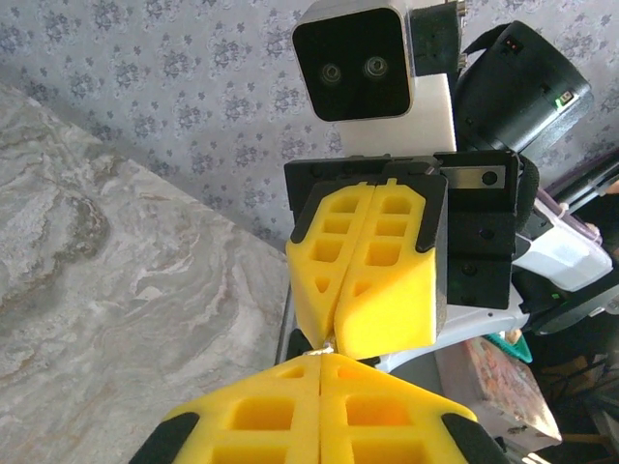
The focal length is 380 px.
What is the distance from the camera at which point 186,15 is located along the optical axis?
0.556 m

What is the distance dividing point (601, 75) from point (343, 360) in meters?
0.707

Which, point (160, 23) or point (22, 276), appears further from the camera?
point (160, 23)

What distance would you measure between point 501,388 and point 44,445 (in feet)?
2.554

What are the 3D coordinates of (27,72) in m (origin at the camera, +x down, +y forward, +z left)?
(-0.268, 0.628, 0.468)

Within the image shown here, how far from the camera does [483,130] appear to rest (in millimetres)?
191

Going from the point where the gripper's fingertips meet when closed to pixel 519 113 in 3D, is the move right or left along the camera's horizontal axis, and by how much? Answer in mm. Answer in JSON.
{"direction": "right", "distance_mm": 101}

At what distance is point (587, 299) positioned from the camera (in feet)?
1.215

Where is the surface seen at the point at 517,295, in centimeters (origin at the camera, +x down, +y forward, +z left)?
(7.0, 42.0, -23.5)

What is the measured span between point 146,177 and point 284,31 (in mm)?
320

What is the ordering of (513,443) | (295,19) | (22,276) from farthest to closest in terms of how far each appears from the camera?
1. (513,443)
2. (295,19)
3. (22,276)

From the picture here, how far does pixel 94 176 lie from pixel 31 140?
0.092m

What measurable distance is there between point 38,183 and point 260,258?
348 millimetres

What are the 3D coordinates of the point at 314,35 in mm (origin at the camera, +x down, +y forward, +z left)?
(-65, 125, -2)

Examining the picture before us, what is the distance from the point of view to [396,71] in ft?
0.434

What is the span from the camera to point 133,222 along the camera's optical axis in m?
0.554

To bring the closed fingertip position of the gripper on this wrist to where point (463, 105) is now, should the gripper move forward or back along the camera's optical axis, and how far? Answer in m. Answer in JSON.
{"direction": "forward", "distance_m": 0.099}

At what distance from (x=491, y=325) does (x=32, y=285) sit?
1.673ft

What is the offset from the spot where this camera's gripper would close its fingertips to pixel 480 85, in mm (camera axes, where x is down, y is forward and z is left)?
(-107, 92, -83)

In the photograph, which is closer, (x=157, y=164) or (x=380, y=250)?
(x=380, y=250)

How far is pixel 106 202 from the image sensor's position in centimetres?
54.6

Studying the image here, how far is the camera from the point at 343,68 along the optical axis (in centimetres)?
13.2

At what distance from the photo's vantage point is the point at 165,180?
0.716 metres

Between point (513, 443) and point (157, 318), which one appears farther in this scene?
point (513, 443)

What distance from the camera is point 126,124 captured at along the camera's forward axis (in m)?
0.662

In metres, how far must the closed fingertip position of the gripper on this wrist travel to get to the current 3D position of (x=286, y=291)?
0.584

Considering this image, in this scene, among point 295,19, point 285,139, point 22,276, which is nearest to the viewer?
point 22,276
